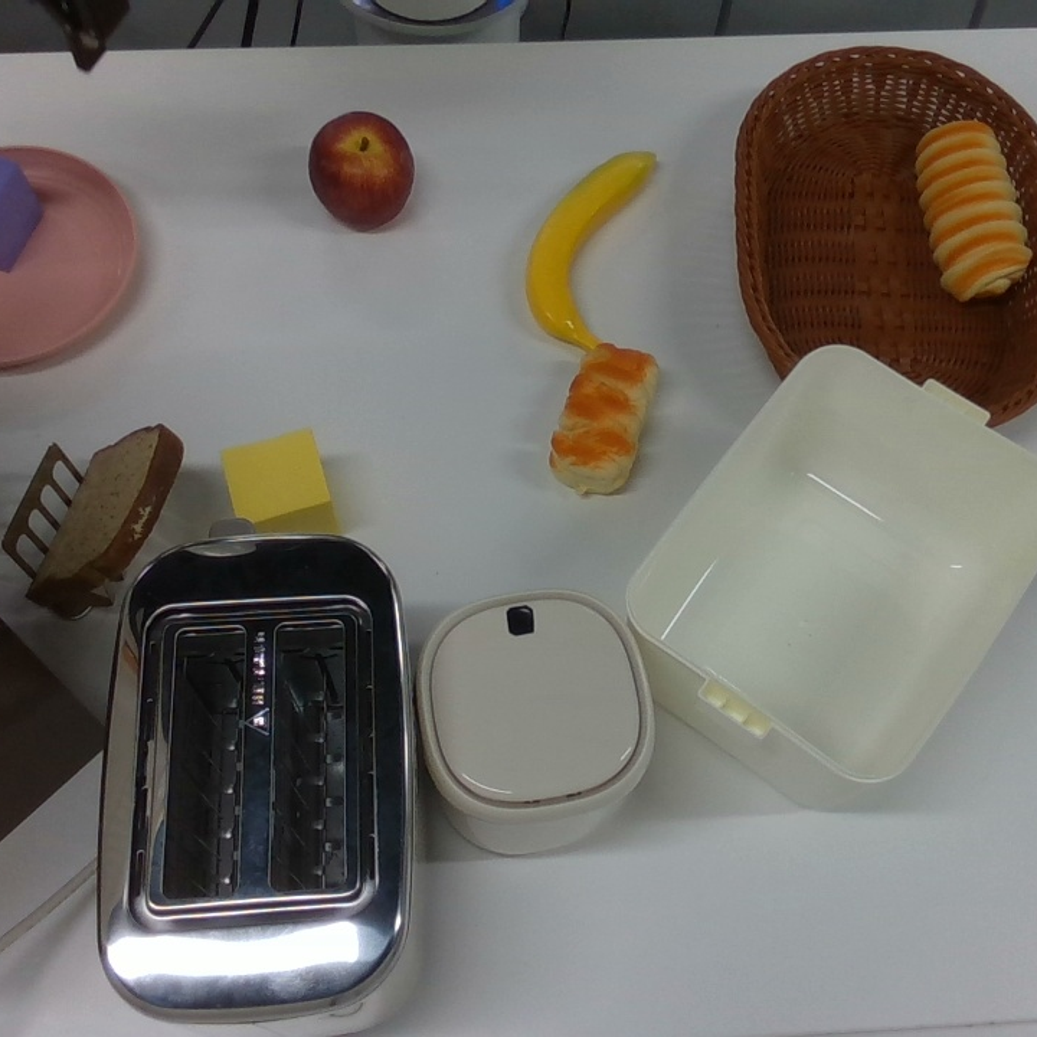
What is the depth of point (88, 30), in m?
0.715
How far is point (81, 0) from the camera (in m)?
0.691
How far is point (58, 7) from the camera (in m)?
0.711
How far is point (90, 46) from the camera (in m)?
0.740
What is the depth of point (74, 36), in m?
0.735
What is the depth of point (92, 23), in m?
0.707
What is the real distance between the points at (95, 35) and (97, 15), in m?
0.015
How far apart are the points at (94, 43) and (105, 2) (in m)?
0.033
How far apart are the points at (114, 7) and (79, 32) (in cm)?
2.7
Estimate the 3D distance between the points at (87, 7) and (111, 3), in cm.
2.5
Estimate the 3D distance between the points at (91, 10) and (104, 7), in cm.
2.1
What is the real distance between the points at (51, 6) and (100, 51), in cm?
4.7
